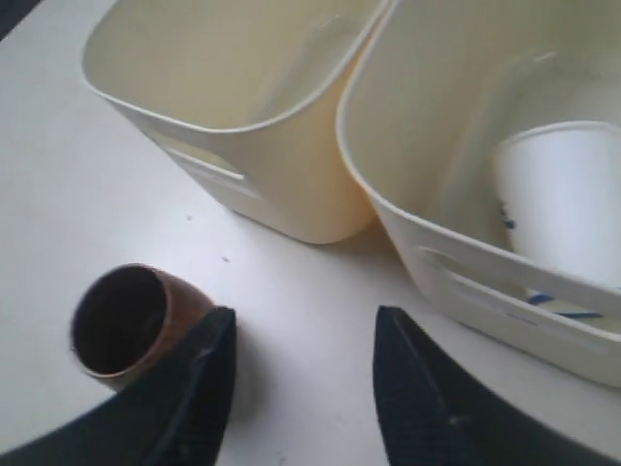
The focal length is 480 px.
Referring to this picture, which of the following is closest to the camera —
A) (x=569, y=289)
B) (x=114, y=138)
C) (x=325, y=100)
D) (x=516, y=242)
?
(x=569, y=289)

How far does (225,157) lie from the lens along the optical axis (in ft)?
0.82

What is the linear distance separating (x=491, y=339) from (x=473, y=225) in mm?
73

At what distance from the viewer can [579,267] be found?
0.746 ft

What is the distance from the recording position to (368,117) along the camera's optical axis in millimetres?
219

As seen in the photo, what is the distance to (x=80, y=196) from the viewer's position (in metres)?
0.45

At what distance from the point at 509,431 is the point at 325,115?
0.17 meters

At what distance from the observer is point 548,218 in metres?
0.24

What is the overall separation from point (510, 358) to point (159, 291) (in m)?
0.22

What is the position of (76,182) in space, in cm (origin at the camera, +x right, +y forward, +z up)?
(-22.2, 45.9, 2.9)

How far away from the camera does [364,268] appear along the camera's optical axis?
32.1 cm

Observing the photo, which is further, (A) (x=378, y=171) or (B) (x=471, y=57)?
(B) (x=471, y=57)

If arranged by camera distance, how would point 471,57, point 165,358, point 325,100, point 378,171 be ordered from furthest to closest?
point 471,57, point 378,171, point 325,100, point 165,358

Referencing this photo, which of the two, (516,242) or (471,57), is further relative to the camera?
(471,57)

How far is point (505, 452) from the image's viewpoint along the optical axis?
6.2cm

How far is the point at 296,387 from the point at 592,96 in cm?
27.7

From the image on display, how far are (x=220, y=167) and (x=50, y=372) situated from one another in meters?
0.21

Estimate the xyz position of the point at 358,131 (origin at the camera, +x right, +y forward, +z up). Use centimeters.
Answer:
(2.2, 21.2, 3.6)

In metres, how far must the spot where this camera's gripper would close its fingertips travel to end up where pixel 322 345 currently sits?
0.19

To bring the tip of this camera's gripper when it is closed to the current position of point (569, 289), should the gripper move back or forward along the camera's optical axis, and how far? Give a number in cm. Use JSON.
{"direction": "forward", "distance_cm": 3.4}

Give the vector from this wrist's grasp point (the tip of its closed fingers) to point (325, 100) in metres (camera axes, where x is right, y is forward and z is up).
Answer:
(0.008, 0.096, 0.083)

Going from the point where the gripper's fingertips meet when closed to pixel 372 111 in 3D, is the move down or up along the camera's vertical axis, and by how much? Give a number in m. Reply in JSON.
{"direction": "up", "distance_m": 0.079}

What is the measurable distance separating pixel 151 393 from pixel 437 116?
254 mm

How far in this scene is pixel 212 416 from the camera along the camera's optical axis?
0.10 meters

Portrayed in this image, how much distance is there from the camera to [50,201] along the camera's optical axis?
45.8cm

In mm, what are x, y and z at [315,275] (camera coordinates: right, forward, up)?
(5, 330, -43)

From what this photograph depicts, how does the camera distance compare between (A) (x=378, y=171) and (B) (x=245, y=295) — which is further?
(B) (x=245, y=295)
